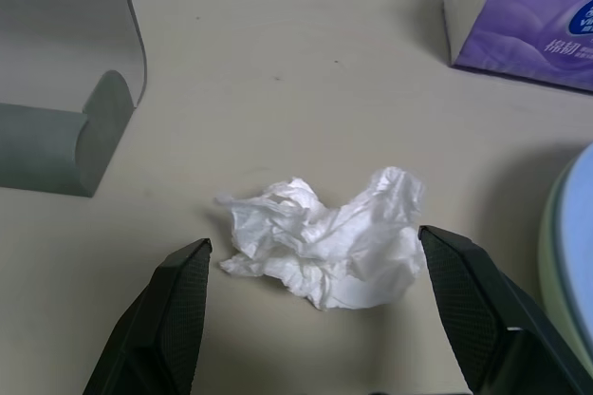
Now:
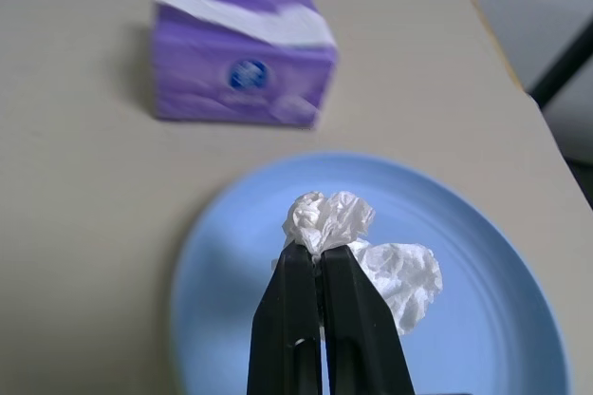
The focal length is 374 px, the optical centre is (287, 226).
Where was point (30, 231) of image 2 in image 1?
[343, 153]
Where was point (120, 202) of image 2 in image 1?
[429, 142]
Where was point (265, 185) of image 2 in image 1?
out of view
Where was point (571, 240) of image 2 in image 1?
out of view
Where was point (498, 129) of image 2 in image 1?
out of view
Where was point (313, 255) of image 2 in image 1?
moved
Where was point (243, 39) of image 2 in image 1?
out of view
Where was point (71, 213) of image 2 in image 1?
[380, 143]
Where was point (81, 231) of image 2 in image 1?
[392, 163]
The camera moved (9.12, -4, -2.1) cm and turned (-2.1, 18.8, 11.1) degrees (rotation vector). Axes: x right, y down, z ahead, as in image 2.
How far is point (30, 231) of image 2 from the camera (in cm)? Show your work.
Match in image 1: (343, 153)
Lens distortion: small
With the camera's turn undone = (343, 153) rotated by (2.1, -18.8, -11.1) degrees = (203, 140)
Disparity in x = 203 − 30 = 173 px
Pixels from centre = 203 − 287 = -84 px
Depth = (focal length × move right − pixels from centre × move ahead) / disparity = (374 × 9.12 − (-84) × (-2.1)) / 173 = (3410.88 − 176.4) / 173 = 3234.48 / 173 = 18.7 cm
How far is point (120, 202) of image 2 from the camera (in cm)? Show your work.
Match in image 1: (429, 142)
Lens distortion: small
With the camera's turn undone = (429, 142) rotated by (2.1, -18.8, -11.1) degrees = (283, 120)
Disparity in x = 283 − 120 = 163 px
Pixels from centre = 283 − 287 = -4 px
Depth = (focal length × move right − pixels from centre × move ahead) / disparity = (374 × 9.12 − (-4) × (-2.1)) / 163 = (3410.88 − 8.4) / 163 = 3402.48 / 163 = 20.9 cm
